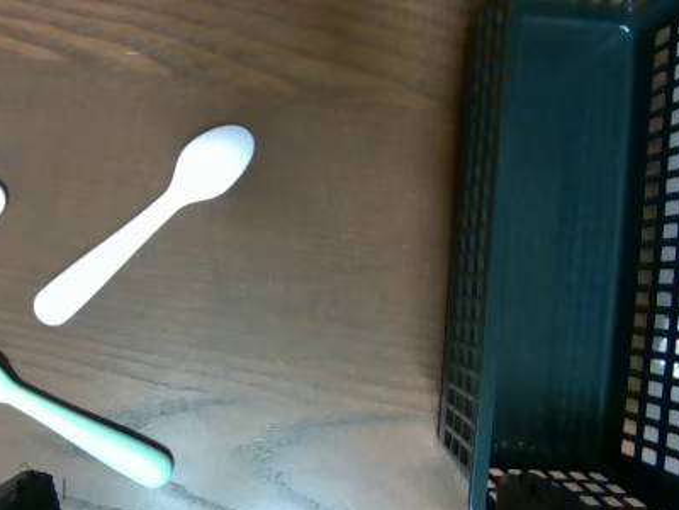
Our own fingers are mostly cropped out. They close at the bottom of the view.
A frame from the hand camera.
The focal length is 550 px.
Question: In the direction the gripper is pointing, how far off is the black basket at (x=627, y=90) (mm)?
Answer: 278 mm.

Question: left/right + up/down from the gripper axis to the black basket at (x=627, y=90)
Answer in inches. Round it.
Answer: Right 8 in, up 2 in.

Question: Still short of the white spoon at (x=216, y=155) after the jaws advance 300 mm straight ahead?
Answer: No.

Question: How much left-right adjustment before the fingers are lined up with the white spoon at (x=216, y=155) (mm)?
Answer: Left 31 mm.

